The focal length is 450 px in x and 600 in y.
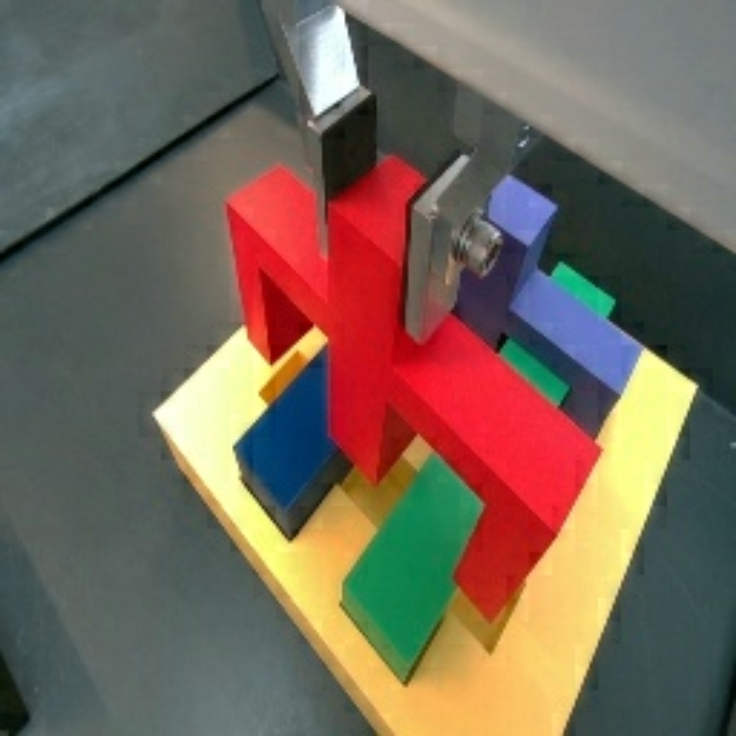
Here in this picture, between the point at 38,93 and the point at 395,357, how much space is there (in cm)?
41.1

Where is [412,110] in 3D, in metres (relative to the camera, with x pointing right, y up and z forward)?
(0.048, 0.175, 0.406)

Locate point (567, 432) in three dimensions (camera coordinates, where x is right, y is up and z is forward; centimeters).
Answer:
(6.5, -1.5, 13.9)

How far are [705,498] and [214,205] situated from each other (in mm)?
421

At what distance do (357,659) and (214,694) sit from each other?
3.65 inches

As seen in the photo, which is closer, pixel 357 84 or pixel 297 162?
pixel 357 84

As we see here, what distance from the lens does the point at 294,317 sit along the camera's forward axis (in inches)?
8.88

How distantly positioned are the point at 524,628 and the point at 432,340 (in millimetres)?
123

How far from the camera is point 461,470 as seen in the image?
0.471 feet

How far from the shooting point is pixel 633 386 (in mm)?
270

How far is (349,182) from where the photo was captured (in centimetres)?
14.0

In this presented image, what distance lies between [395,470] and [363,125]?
0.15 meters

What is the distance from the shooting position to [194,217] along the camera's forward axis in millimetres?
402

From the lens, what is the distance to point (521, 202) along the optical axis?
0.23 metres

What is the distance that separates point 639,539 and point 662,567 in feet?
0.05

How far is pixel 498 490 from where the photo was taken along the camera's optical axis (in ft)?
0.44

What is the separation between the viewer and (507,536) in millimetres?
141

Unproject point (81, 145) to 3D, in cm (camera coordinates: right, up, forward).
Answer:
(-24.9, 15.0, 39.8)

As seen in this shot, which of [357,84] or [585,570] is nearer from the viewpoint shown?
[357,84]

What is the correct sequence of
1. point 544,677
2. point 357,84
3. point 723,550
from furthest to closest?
point 723,550
point 544,677
point 357,84

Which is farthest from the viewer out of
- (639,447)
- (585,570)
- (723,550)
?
(723,550)

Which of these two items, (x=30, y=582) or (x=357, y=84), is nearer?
(x=357, y=84)

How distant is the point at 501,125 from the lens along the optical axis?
9.9 centimetres
